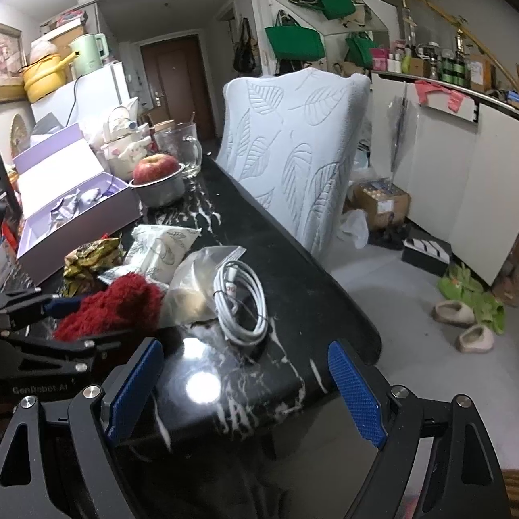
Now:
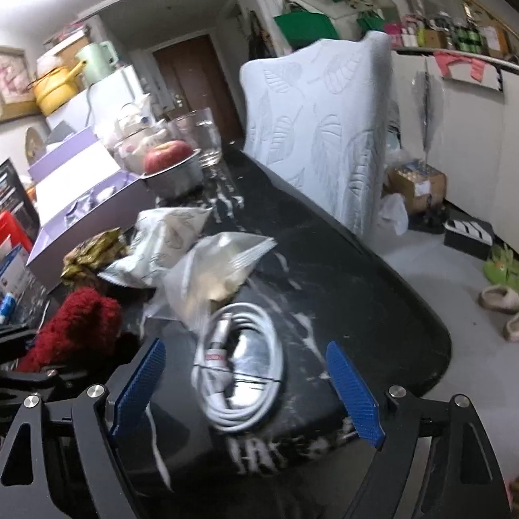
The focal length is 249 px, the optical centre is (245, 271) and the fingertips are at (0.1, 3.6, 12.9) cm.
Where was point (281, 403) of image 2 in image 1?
[253, 378]
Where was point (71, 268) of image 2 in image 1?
[72, 269]
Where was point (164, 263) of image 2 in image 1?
[158, 277]
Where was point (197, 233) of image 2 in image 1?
[187, 250]
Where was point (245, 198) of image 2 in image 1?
[222, 215]
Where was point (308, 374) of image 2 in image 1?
[272, 358]
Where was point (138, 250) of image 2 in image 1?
[135, 260]
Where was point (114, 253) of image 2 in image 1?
[112, 259]
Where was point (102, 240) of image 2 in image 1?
[102, 246]
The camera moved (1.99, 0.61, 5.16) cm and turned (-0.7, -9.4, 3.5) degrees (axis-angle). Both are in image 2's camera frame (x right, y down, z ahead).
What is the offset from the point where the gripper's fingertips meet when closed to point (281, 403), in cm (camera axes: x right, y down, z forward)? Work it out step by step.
Same point in image 1: (253, 378)
Lens distortion: too large to triangulate
Estimated depth ≈ 11.6 cm
Right of the camera ≈ 1.8 cm
Down from the camera ≈ 6.9 cm
Offset = (right, down, depth) − fingertips = (1.8, 6.9, 11.6) − (0.1, 3.6, 12.9) = (1.7, 3.3, -1.3) cm
If I closed now, would that point be between the fingertips? no
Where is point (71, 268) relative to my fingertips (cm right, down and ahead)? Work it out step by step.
Same point in image 1: (72, 269)
Lens distortion: noticeable, but triangulation still works here
Without the rotation = (72, 269) rotated by (0.7, 9.4, -3.5) degrees = (127, 275)
Parallax in x = 127 − 71 = 56 px
Pixels from centre = 127 − 245 = -118 px
Depth = (focal length × move right − pixels from centre × move ahead) ÷ parallax = (249 × 1.99 − (-118) × 5.16) ÷ 56 = (495.51 − (-608.88)) ÷ 56 = 1104.39 ÷ 56 = 19.7 cm
Right of the camera ≈ -16.8 cm
Down from the camera ≈ -0.2 cm
Offset = (right, down, depth) − fingertips = (-16.8, -0.2, 19.7) − (0.1, 3.6, 12.9) = (-16.9, -3.8, 6.8) cm
If I closed now, would that point be between the fingertips? no
